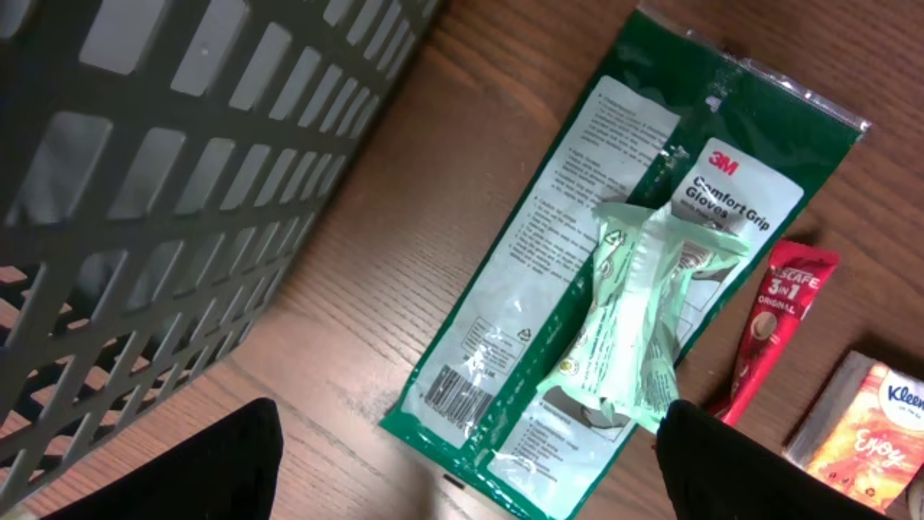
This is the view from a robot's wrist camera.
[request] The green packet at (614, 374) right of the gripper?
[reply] Yes
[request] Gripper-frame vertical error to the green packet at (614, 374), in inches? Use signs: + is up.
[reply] -3.5
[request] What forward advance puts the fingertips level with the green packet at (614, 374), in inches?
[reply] 4.9
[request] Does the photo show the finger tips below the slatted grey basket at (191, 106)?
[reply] Yes
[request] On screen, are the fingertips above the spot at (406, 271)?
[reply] No
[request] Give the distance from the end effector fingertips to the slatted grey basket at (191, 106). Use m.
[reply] 0.100
